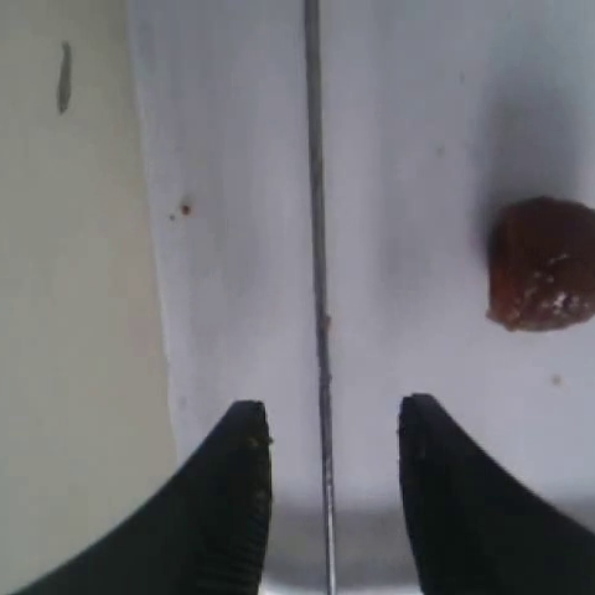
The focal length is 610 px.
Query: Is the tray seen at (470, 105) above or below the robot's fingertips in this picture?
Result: above
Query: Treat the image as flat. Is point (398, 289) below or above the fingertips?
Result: above
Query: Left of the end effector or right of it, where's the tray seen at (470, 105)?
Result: right
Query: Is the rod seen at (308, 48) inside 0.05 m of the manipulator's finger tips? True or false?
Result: false
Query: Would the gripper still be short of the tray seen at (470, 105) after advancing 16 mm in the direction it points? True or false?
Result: true
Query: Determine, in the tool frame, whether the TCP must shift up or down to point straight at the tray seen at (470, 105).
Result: up
